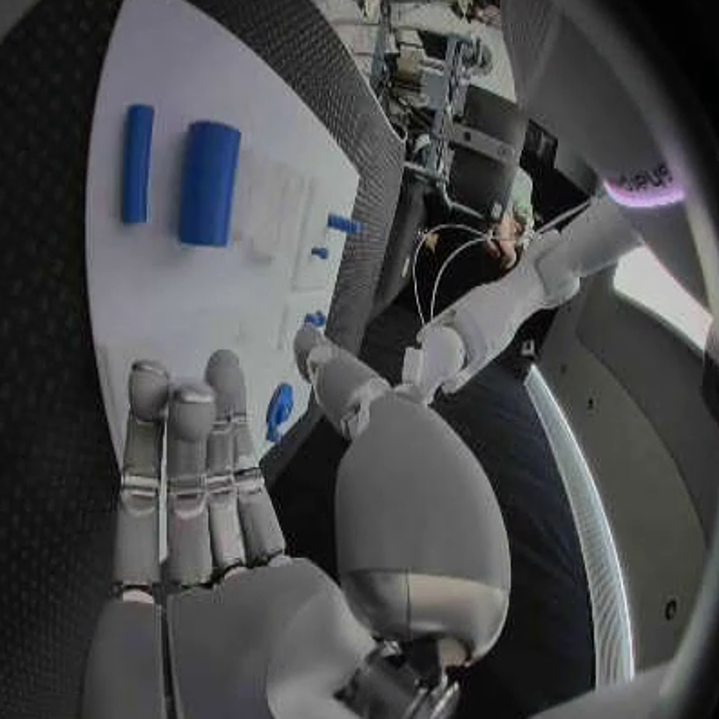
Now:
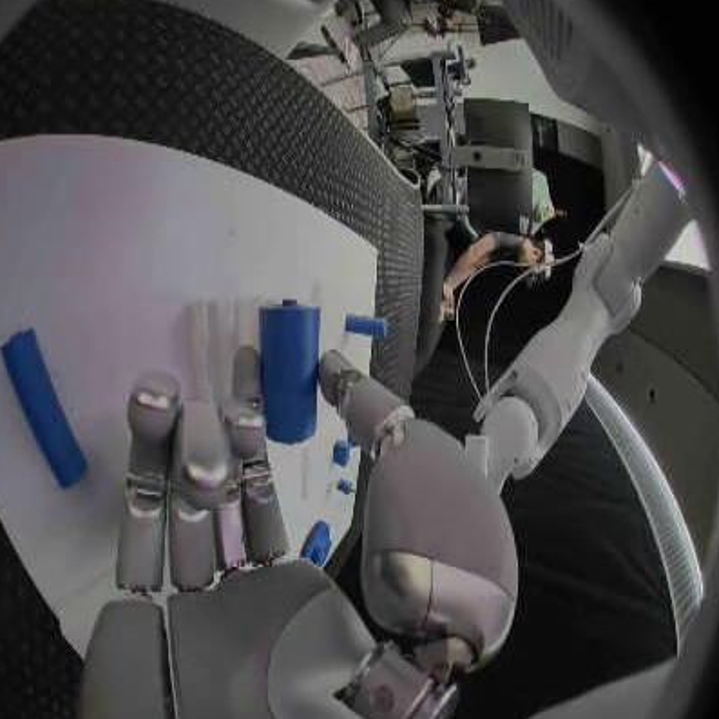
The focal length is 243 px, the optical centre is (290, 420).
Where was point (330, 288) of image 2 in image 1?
[321, 188]
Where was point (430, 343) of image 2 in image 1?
[391, 288]
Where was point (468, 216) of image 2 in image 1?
[446, 186]
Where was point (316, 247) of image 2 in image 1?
[317, 153]
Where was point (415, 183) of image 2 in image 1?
[402, 138]
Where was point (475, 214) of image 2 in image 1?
[454, 187]
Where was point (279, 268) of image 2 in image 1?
[293, 156]
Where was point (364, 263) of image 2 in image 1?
[347, 182]
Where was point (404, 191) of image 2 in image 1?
[390, 139]
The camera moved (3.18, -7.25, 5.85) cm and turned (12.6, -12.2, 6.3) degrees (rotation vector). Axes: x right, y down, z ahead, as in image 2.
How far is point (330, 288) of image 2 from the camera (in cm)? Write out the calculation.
Same point in image 1: (321, 188)
Lens distortion: too large to triangulate
Depth ~ 20.8 cm
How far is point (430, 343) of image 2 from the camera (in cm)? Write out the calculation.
Same point in image 1: (391, 288)
Lens distortion: too large to triangulate
Depth ~ 128.6 cm
